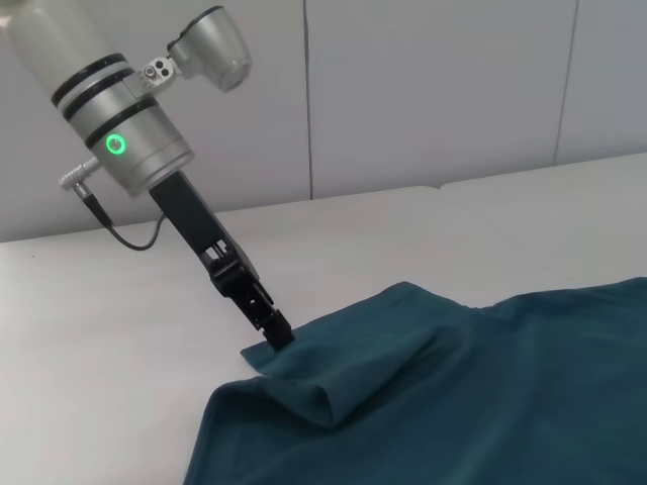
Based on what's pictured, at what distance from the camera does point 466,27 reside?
806 millimetres

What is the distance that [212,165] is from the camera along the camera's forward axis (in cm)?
79.6

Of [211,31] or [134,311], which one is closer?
[211,31]

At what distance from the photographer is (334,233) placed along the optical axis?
2.424 feet

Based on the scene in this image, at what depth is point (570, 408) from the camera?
44.8cm

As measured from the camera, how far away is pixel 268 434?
0.428 meters

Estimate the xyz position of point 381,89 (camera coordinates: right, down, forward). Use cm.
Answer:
(6.8, -20.4, 81.1)

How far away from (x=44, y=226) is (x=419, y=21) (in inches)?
21.11

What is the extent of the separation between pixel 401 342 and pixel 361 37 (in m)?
0.432

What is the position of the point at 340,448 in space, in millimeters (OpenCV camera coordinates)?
(7, 138, 415)

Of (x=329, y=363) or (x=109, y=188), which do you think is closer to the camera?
(x=329, y=363)

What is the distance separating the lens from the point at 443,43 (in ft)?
2.645

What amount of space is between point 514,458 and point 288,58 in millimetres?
539

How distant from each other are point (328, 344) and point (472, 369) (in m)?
0.121

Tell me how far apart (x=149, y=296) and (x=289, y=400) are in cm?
24.8

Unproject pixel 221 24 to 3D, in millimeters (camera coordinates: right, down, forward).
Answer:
(-70, -142, 398)

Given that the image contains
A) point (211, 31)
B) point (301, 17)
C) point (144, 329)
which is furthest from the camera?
point (301, 17)

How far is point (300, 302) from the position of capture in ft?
1.958

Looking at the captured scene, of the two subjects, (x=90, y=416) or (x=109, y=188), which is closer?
(x=90, y=416)

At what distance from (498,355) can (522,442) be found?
0.316 ft

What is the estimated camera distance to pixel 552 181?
882 mm

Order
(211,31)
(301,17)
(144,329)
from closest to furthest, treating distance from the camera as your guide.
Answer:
(211,31), (144,329), (301,17)

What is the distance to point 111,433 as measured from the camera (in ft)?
1.445
